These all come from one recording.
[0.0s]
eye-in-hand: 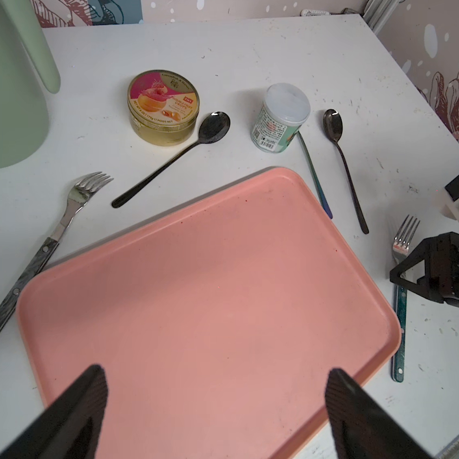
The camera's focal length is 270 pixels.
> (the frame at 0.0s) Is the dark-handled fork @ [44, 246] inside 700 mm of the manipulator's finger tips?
Yes.
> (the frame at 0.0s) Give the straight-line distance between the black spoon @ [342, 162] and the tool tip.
Approximately 439 mm.
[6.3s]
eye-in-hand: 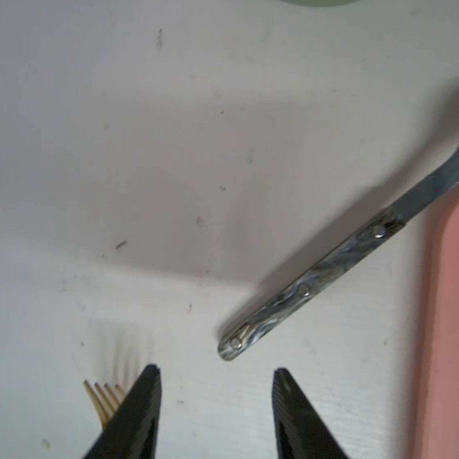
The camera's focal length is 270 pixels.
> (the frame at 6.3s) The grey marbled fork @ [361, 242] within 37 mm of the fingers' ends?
No.
